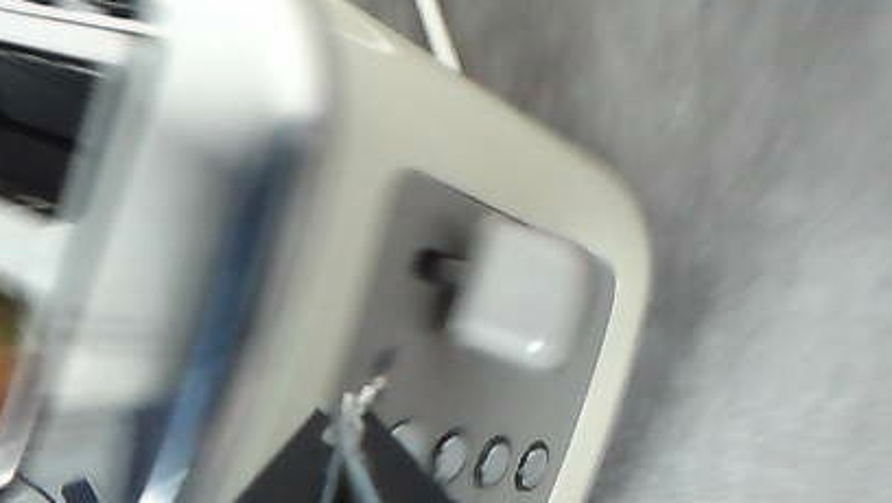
What's the minimum gripper opening that fits around the knob at (519, 296)? Tell me briefly.
Answer:
Maybe 2.5 cm.
